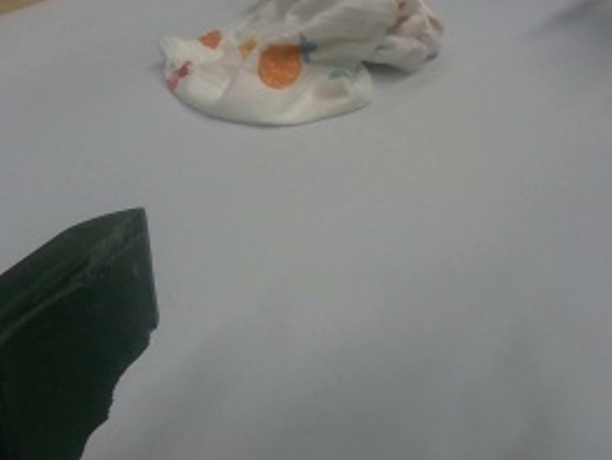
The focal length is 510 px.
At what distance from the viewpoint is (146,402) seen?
166mm

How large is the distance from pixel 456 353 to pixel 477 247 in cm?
5.0

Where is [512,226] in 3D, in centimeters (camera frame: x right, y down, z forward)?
(8.6, -0.1, 20.5)

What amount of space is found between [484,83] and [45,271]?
0.272 meters

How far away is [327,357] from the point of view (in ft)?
0.562

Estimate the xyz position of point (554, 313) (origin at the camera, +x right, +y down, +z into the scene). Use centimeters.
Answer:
(8.9, 3.0, 17.5)

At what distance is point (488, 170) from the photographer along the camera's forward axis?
0.231 meters

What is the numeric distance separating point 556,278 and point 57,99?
278 millimetres

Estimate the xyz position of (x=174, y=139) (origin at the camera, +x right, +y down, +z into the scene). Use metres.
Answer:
(-0.066, -0.046, 0.265)

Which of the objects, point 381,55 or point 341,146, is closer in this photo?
point 341,146

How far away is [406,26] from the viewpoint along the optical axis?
0.929ft

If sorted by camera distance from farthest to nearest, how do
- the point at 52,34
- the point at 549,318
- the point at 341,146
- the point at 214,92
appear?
the point at 52,34, the point at 214,92, the point at 341,146, the point at 549,318

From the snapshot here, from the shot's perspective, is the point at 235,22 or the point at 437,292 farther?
the point at 235,22

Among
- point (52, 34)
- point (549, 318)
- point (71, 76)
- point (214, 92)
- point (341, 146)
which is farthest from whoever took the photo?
point (52, 34)

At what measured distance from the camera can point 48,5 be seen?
0.403m

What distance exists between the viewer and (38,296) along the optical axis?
0.066m

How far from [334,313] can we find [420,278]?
3.6 cm

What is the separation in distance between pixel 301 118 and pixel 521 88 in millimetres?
129

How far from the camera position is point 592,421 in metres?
0.148

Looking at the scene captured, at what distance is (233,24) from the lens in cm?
33.8

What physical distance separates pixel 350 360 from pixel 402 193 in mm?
85

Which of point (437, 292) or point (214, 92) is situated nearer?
point (437, 292)

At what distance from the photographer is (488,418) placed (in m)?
0.152
